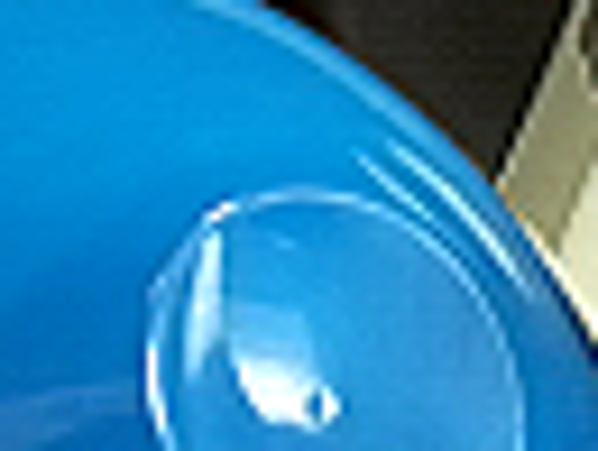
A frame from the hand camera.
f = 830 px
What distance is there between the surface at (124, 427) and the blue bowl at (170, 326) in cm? 2.6
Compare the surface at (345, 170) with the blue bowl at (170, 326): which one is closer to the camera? surface at (345, 170)
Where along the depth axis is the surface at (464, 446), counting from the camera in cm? 17.1
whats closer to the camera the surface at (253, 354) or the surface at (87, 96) surface at (87, 96)
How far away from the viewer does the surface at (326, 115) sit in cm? 14.8
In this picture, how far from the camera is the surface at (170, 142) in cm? 17.8
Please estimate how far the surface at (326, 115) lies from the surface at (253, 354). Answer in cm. 7.1
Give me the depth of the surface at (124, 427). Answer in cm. 21.0
